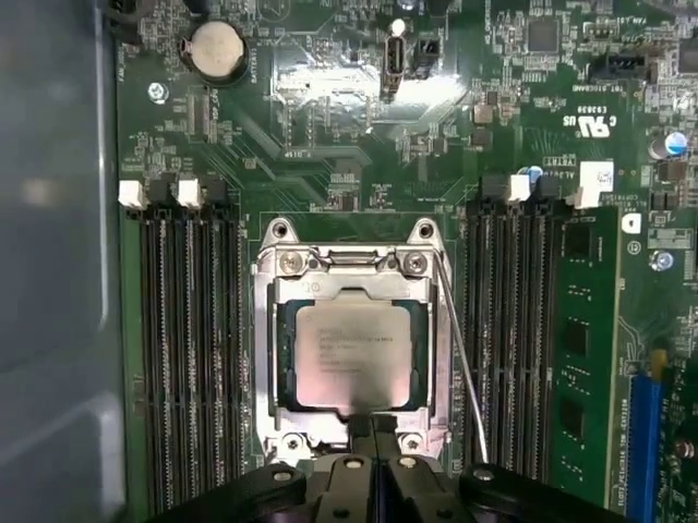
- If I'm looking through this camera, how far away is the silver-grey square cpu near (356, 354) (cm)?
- 16.1 cm.
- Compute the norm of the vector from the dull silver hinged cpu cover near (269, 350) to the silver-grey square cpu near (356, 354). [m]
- Best guess: 0.034 m.
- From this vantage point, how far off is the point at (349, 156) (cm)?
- 16.5 cm.
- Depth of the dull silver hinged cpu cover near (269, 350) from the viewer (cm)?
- Roughly 16.7 cm.
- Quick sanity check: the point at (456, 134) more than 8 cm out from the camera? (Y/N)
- Y
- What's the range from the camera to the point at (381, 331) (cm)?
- Depth: 16.1 cm.
